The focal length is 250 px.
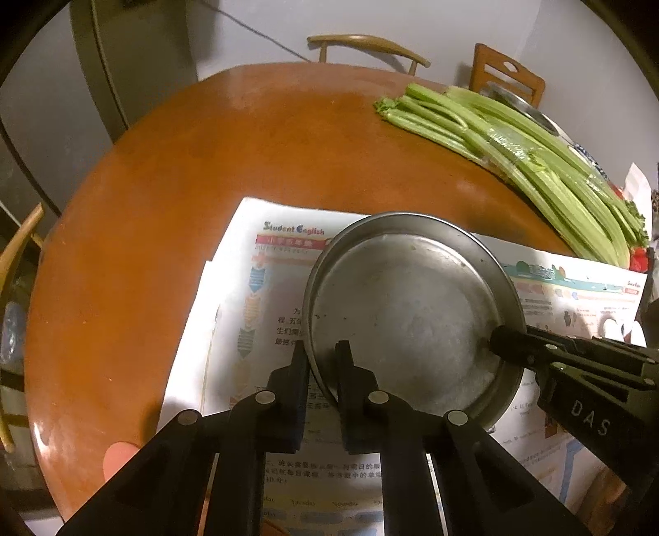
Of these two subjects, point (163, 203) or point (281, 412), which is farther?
point (163, 203)

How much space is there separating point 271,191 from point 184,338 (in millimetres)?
126

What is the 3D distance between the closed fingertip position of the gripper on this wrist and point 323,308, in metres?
0.021

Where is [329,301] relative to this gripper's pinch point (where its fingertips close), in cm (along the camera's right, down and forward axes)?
(0.2, -2.4, 0.6)

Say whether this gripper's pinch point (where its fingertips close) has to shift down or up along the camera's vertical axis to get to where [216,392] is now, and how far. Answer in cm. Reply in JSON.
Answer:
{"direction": "down", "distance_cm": 2.7}

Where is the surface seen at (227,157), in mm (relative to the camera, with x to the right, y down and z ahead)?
(-91, -116, 206)

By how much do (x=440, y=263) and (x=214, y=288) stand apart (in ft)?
0.478

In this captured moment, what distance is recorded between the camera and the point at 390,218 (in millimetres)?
150

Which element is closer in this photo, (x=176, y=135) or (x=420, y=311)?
(x=420, y=311)

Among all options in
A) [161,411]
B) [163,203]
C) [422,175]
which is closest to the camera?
[161,411]

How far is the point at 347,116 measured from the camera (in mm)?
252

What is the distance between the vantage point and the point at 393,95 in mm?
303

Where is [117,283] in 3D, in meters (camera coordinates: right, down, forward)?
(-0.156, 0.002, 0.144)

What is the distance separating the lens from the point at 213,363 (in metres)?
0.130

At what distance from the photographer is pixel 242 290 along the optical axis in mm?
150

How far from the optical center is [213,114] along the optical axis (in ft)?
0.808

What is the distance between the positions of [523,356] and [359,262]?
113mm

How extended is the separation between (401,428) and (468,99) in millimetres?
442

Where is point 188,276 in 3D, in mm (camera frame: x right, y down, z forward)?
(-90, -3, 151)

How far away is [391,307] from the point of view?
140mm

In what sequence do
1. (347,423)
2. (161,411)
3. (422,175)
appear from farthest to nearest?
(422,175) → (161,411) → (347,423)

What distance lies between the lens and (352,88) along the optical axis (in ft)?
0.981

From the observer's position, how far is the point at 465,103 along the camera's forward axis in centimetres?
28.1

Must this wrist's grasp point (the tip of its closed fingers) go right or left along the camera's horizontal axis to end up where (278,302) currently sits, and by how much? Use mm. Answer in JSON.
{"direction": "left", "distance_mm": 28}
